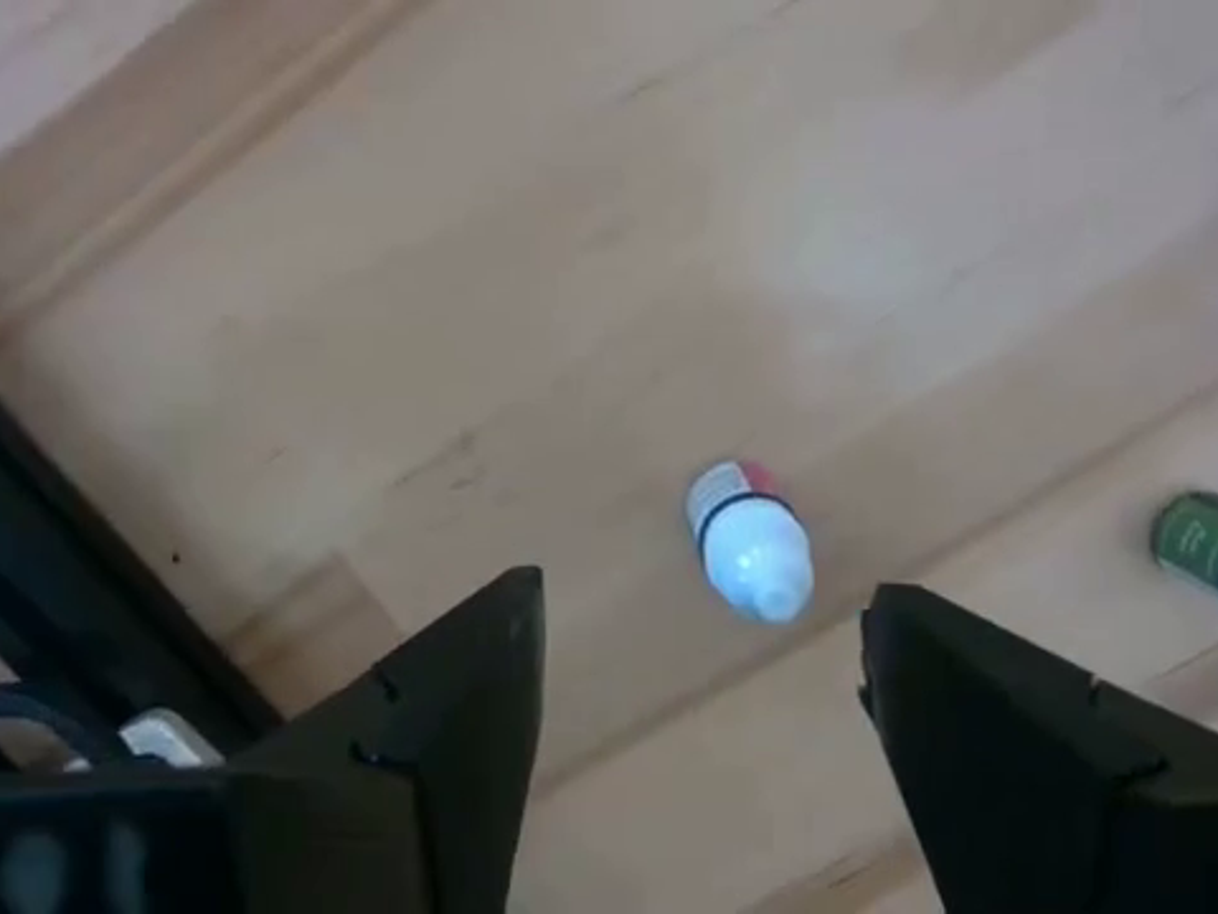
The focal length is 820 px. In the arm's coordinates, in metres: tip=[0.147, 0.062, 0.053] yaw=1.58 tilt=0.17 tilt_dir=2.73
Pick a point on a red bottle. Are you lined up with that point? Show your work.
Red bottle: at (744, 536)
Going straight down, the gripper lands at: (682, 533)
Gap right in the image: about 0.009 m
Gap up in the image: about 0.003 m
Image right, in the arm's axes = (cos(yaw), sin(yaw)) = (cos(1.58), sin(1.58)) = (-0.009, 1.000)
Image up, in the arm's axes = (-sin(yaw), cos(yaw)) = (-1.000, -0.009)
Move = gap right * image right + gap up * image up = 0.009 * (-0.009, 1.000) + 0.003 * (-1.000, -0.009) = (-0.003, 0.009) m
New position = tip + move = (0.147, 0.062) + (-0.003, 0.009) = (0.144, 0.071) m
Length of the move = sqrt((-0.003)^2 + 0.009^2) = 0.009 m
Lined up (within 0.02 m)? 0.009 < 0.02, so yes
